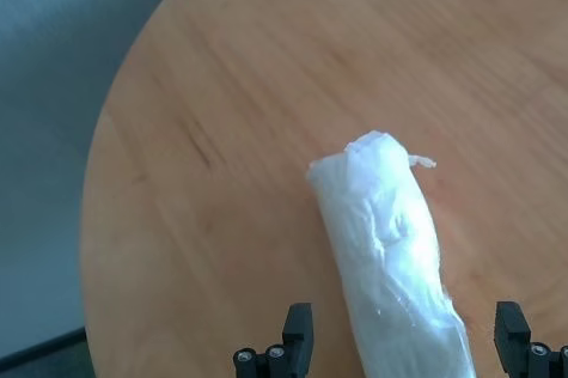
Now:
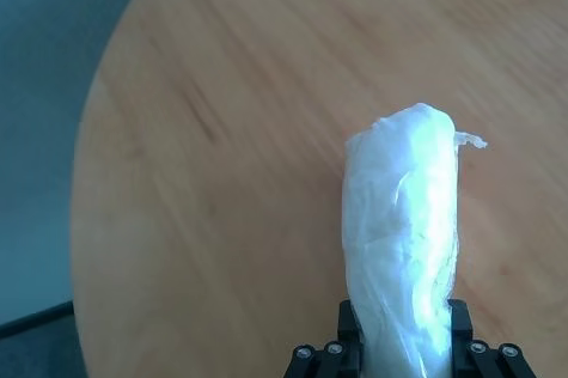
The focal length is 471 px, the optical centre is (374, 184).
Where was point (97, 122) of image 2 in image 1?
[104, 153]
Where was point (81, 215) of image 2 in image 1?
[91, 237]
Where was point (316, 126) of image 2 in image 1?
[303, 150]
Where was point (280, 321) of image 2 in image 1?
[272, 326]
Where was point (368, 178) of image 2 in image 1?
[346, 194]
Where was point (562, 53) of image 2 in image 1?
[524, 79]
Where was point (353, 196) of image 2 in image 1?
[333, 211]
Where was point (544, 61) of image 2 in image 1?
[508, 87]
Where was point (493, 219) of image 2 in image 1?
[463, 230]
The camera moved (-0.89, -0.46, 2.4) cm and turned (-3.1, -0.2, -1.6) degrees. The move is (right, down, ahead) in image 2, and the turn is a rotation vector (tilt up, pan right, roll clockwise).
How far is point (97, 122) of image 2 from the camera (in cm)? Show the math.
Match in image 1: (104, 153)
Lens distortion: small
With the camera's turn undone = (104, 153) rotated by (3.1, 0.2, 1.6) degrees = (106, 120)
Parallax in x = 106 − 97 = 9 px, too small to triangulate
Estimated depth ≈ 24.9 cm
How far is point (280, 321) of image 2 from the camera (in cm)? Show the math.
Match in image 1: (272, 326)
Lens distortion: small
With the camera's turn undone = (272, 326) rotated by (3.1, 0.2, 1.6) degrees = (272, 296)
Parallax in y = 296 − 321 = -25 px
Pixels from centre = 296 − 184 = 112 px
Depth = (focal length × move down − pixels from centre × move ahead) ÷ parallax = (471 × (-0.46) − 112 × 2.4) ÷ (-25) = (-216.66 − 268.8) ÷ (-25) = -485.46 ÷ (-25) = 19.4 cm
